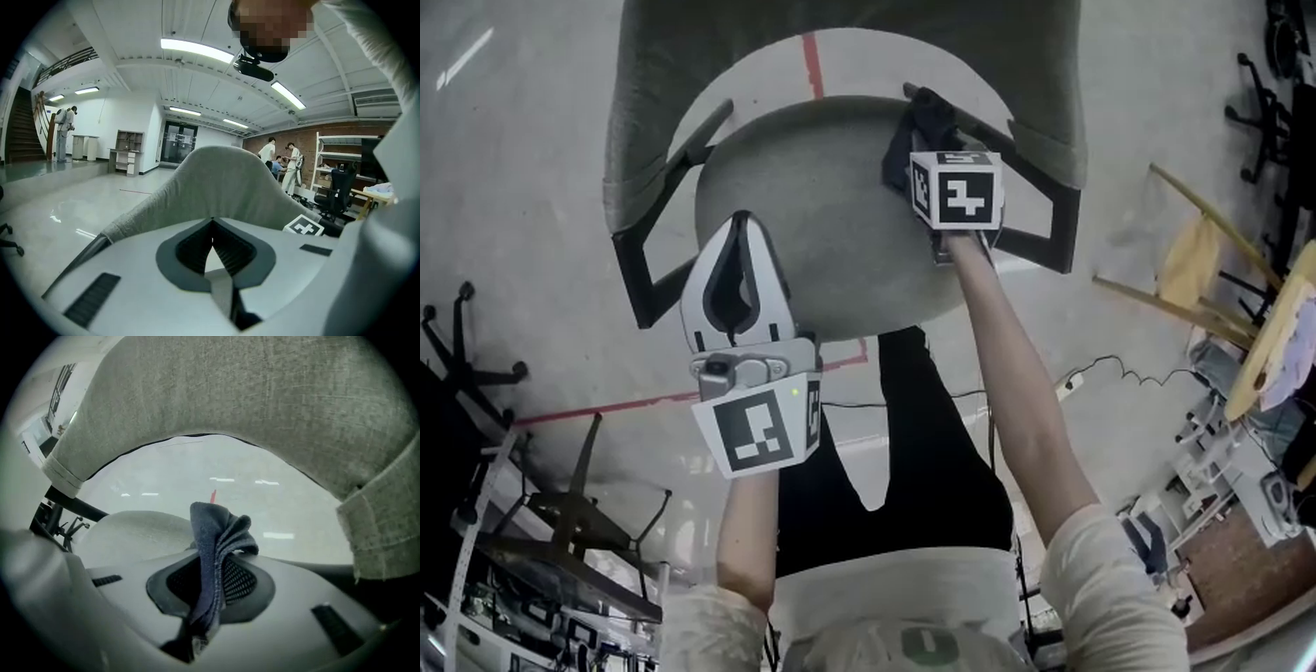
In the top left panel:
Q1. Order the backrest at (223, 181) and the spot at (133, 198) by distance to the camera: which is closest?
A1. The backrest at (223, 181).

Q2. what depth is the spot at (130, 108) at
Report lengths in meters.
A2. Looks like 2.349 m.

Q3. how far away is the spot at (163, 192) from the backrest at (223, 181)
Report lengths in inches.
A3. approx 6.8 in

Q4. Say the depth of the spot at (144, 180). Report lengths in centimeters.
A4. The spot at (144, 180) sits about 236.5 cm away.

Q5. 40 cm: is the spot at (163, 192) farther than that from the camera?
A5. No.

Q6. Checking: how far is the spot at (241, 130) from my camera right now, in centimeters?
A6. Approximately 462.1 cm.

